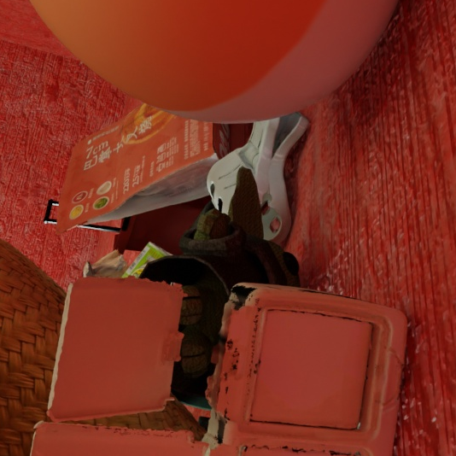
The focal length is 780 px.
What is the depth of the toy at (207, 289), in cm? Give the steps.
Edges: (248, 169), (191, 405)
Physical size ≈ 16.9 cm
Apparent size = sqrt((248 - 191)^2 + (405 - 169)^2) = 243 px
Distance from the camera = focal length * physical size / apparent size = 780 * 16.9 / 243 = 54.2 cm
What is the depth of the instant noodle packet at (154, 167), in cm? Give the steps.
Edges: (62, 183), (231, 140)
Physical size ≈ 20.0 cm
Apparent size = sqrt((231 - 62)^2 + (183 - 140)^2) = 174 px
Distance from the camera = focal length * physical size / apparent size = 780 * 20.0 / 174 = 89.7 cm
